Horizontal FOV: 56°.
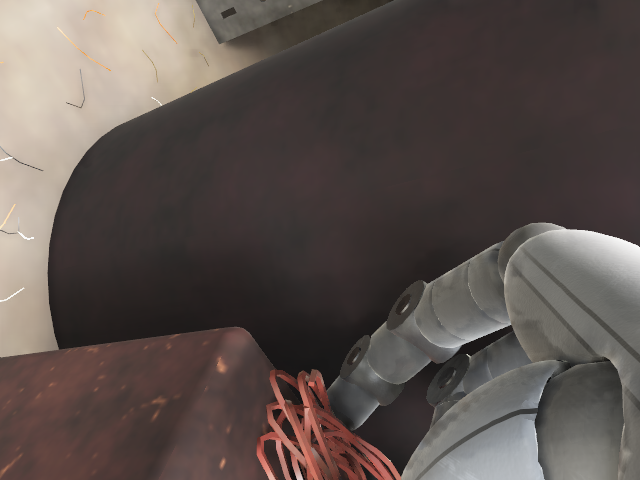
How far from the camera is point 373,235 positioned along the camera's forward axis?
0.685ft

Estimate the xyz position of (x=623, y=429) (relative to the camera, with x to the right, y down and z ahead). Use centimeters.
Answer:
(3.7, 2.3, 7.3)

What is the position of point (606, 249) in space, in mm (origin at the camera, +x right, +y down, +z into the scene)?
(50, 2, 105)

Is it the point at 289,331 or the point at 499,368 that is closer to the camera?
the point at 499,368

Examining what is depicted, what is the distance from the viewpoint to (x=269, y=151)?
0.242 meters

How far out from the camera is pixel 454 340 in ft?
0.518

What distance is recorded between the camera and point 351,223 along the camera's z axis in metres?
0.214

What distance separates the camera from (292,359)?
23.5cm

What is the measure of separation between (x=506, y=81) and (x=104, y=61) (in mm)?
265

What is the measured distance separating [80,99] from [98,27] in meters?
0.053

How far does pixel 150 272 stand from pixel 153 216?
0.025 metres

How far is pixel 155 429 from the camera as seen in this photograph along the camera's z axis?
14.7 centimetres

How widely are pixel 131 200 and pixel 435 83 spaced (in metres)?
0.153

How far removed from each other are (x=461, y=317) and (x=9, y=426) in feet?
0.441

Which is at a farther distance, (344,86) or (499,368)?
(344,86)

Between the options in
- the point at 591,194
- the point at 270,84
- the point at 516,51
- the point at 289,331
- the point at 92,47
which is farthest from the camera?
the point at 92,47

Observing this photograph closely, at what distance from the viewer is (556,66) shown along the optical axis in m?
0.183

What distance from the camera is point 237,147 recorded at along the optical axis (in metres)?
0.254

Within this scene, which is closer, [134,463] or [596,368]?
[596,368]

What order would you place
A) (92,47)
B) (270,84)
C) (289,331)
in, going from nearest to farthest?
(289,331) < (270,84) < (92,47)

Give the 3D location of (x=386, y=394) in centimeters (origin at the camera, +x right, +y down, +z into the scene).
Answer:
(2.0, 4.6, 18.1)

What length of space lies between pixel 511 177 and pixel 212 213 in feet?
0.402

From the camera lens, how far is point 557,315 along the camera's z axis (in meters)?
0.098
